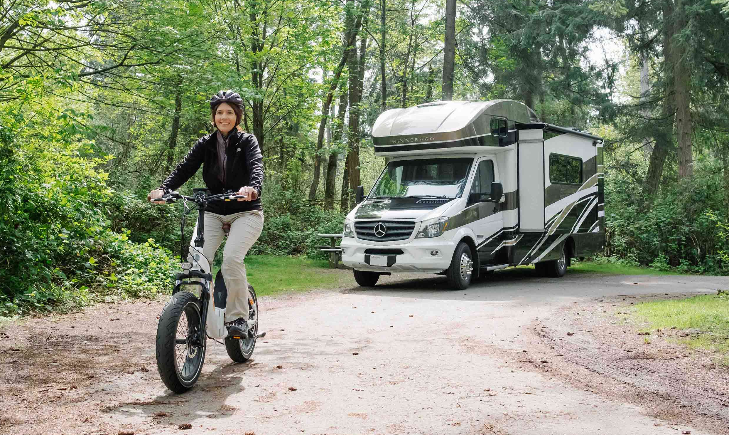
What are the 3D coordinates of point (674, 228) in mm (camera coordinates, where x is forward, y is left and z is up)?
(17185, -7823, -267)

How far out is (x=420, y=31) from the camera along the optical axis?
23905 mm

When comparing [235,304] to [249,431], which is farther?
[235,304]

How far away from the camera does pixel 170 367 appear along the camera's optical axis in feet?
15.0

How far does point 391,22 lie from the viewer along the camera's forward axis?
25.7m

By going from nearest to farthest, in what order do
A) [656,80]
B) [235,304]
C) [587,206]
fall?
[235,304] < [587,206] < [656,80]

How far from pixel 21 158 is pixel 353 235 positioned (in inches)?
211

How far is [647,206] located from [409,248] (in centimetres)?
1084

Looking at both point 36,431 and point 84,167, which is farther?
point 84,167

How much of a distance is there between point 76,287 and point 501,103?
7.93 meters

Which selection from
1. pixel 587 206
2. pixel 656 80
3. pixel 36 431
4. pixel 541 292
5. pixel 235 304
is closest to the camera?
pixel 36 431

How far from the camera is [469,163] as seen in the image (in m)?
12.3

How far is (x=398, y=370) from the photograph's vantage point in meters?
5.64

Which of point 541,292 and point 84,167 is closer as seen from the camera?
point 84,167

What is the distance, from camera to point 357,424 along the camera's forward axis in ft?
13.5

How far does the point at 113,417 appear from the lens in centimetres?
419

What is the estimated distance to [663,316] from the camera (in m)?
7.79

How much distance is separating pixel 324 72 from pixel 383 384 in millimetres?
19292

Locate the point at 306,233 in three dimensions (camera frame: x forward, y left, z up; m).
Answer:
(18.62, 1.57, -0.45)

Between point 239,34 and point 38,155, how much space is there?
10.2 metres

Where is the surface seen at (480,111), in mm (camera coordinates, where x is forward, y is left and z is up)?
(12133, -2065, 1874)

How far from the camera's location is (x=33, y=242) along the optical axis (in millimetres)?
8807

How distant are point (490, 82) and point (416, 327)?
1743 centimetres
